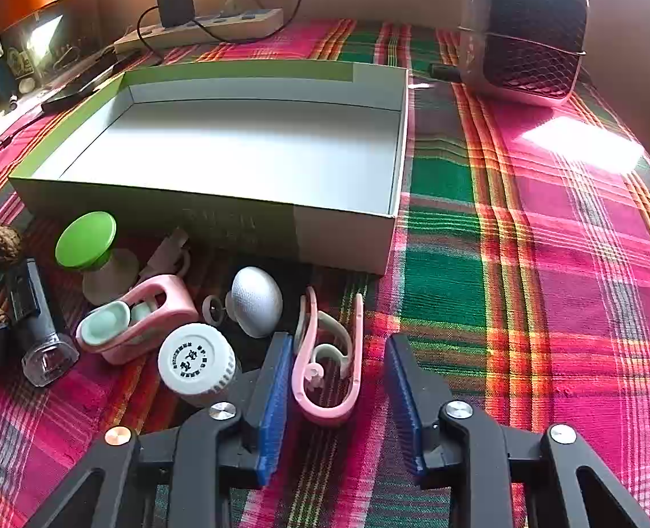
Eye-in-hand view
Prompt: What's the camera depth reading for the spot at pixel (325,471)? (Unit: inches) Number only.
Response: 4.1

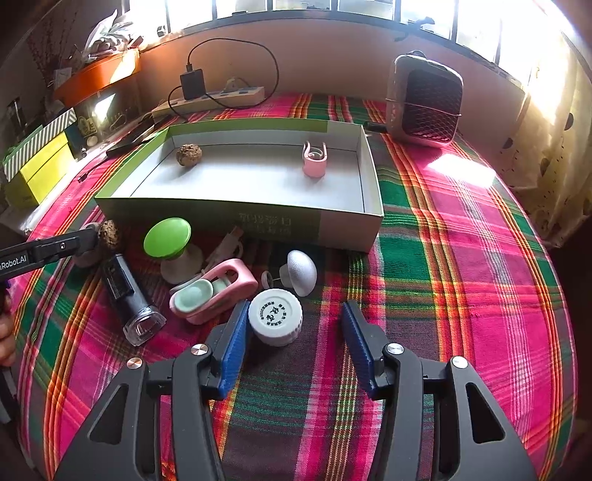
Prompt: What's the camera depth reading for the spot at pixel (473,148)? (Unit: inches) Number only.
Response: 12.4

